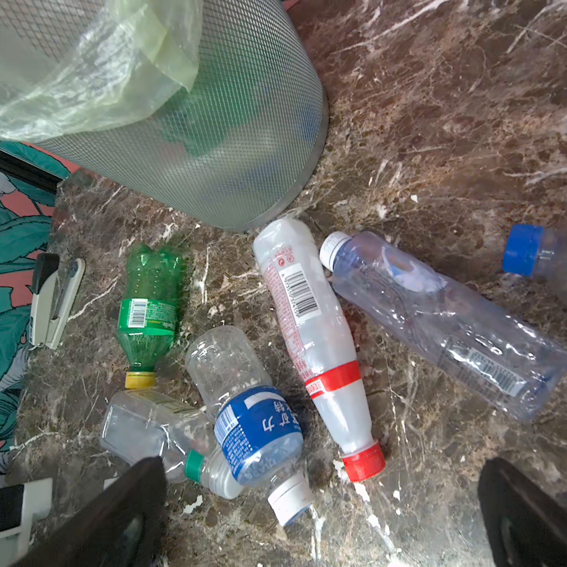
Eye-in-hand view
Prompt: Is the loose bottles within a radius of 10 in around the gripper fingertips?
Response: yes

